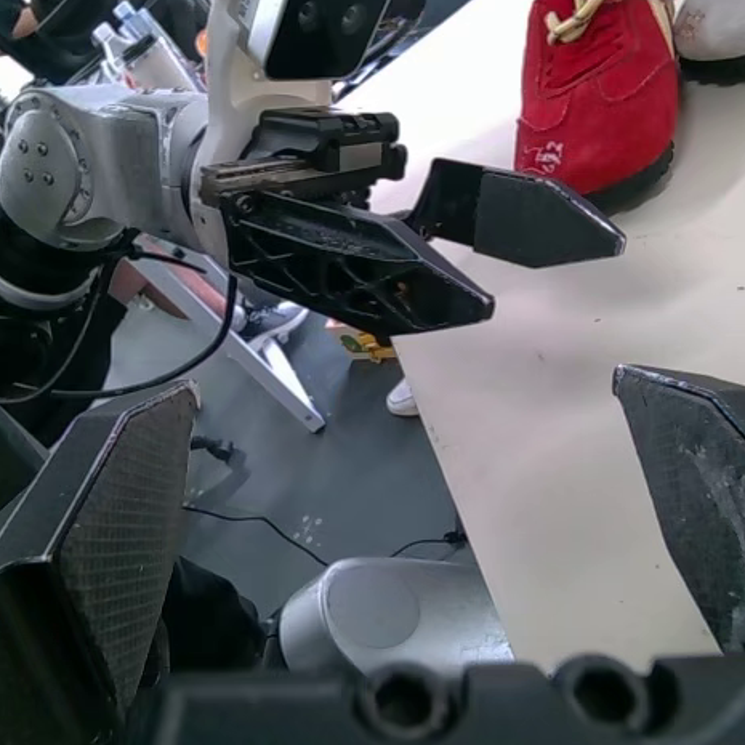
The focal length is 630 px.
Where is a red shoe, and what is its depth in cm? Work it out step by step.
Pixel: (596, 125)
Endpoints: (523, 96), (678, 96)
Apparent size = 678 - 523 = 155 px
True size ≈ 6.5 cm
Distance from the camera = focal length * true size / apparent size = 630 * 6.5 / 155 = 26.4 cm
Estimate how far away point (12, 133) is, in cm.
25.7
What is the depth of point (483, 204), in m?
0.20
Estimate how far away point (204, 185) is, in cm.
15.5
